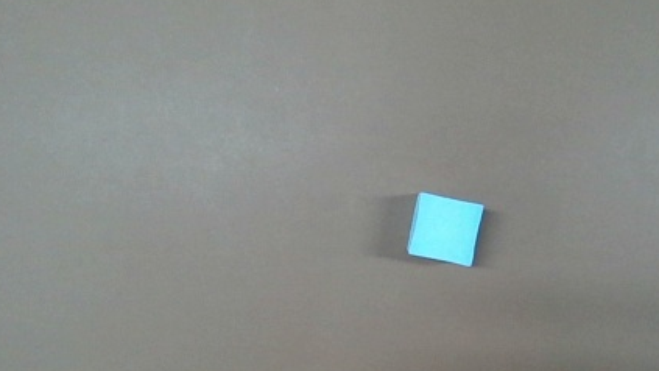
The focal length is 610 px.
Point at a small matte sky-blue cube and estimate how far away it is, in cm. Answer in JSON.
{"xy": [446, 223], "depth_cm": 57.4}
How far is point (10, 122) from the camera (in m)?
0.628
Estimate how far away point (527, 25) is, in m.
0.620
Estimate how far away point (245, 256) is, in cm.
63.8
